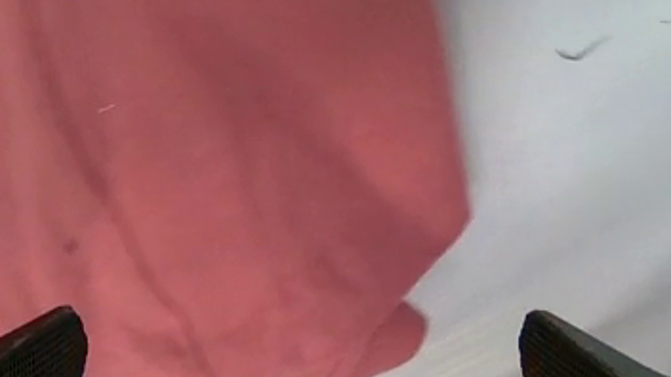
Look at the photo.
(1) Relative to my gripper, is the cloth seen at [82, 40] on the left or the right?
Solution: Looks like left.
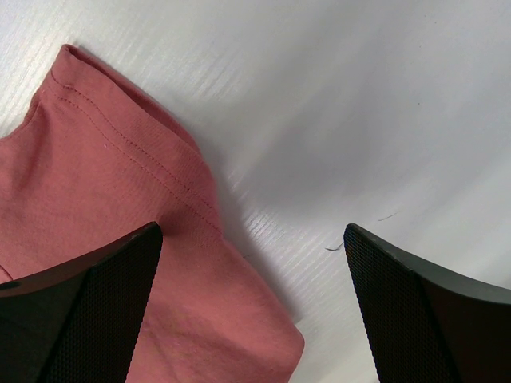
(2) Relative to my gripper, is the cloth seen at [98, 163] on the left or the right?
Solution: Looks like left.
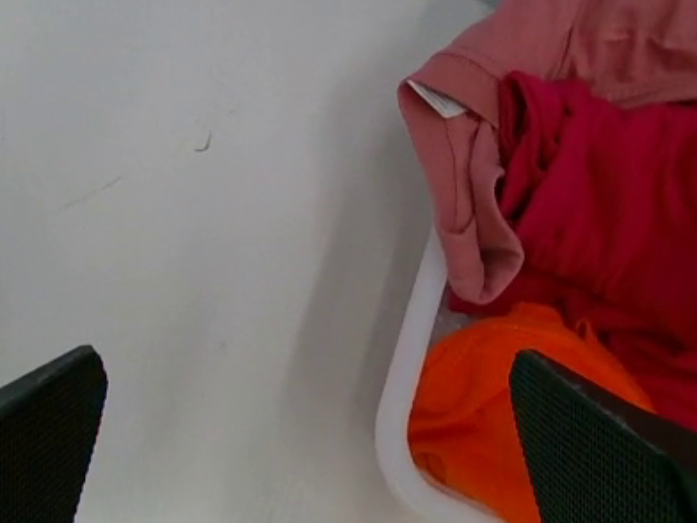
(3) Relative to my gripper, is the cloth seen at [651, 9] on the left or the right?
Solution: Looks like right.
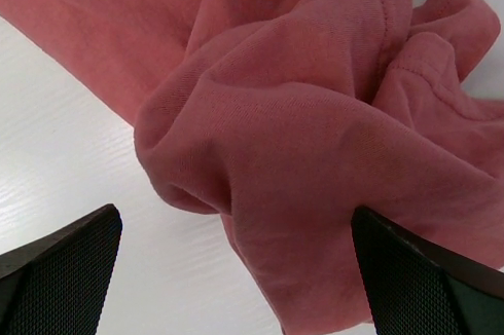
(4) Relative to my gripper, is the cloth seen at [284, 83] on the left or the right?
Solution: Looks like right.
